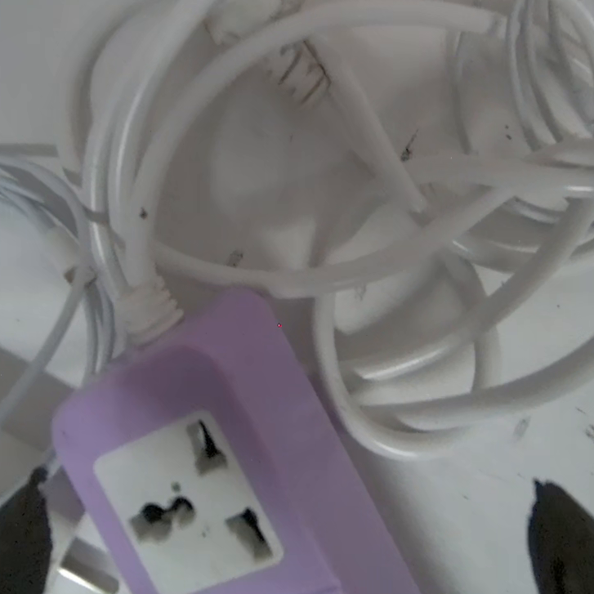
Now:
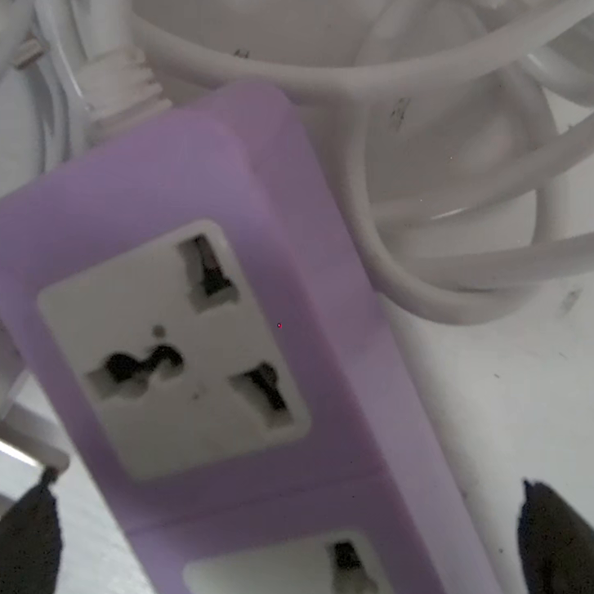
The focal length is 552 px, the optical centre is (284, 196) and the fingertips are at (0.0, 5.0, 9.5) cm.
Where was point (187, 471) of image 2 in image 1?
[200, 591]
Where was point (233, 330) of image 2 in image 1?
[225, 487]
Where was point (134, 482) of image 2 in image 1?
out of view
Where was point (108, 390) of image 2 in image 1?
[143, 531]
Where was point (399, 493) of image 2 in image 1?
out of view
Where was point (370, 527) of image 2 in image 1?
out of view
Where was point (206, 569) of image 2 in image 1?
out of view
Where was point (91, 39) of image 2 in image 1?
[128, 274]
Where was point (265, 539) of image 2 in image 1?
out of view
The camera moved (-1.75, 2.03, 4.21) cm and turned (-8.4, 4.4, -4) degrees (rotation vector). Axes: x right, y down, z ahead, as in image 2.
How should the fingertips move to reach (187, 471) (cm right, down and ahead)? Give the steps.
In image 1: (200, 591)
Lens distortion: small
Corrected for the turn = (200, 591) rotated by (8.4, -4.4, 4) degrees = (142, 477)
Parallax in x = 142 - 187 = -45 px
Pixels from centre = 142 - 284 = -142 px
Depth = (focal length * move right - pixels from centre * move ahead) / parallax = (552 * (-1.75) - (-142) * 4.21) / (-45) = (-966 - (-597.82)) / (-45) = -368.18 / (-45) = 8.2 cm
Right of the camera: about -1.4 cm
Down from the camera: about 3.8 cm
From the fingertips = (right, down, depth) - fingertips = (-1.4, 3.8, 8.2) - (0.0, 5.0, 9.5) = (-1.4, -1.2, -1.3) cm
If I closed now, would that point be between the fingertips? maybe
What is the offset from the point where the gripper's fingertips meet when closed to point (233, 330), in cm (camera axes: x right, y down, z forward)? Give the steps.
In image 1: (225, 487)
Lens distortion: small
Corrected for the turn = (225, 487) rotated by (8.4, -4.4, 4) degrees = (170, 387)
Parallax in x = 170 - 233 = -63 px
Pixels from centre = 170 - 284 = -114 px
Depth = (focal length * move right - pixels from centre * move ahead) / parallax = (552 * (-1.75) - (-114) * 4.21) / (-63) = (-966 - (-479.94)) / (-63) = -486.06 / (-63) = 7.7 cm
Right of the camera = (x - centre x) * depth / focal length = (233 - 284) * 7.7 / 552 = -0.7 cm
Down from the camera = (y - centre y) * depth / focal length = (330 - 196) * 7.7 / 552 = 1.9 cm
From the fingertips = (right, down, depth) - fingertips = (-0.7, 1.9, 7.7) - (0.0, 5.0, 9.5) = (-0.7, -3.1, -1.8) cm
If I closed now, would that point be between the fingertips? no
